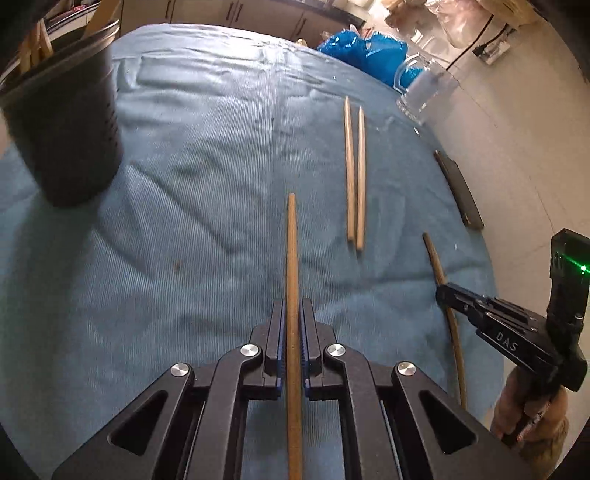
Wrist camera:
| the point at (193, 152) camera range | 147 mm |
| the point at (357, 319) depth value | 145 mm |
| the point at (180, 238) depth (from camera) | 121 mm |
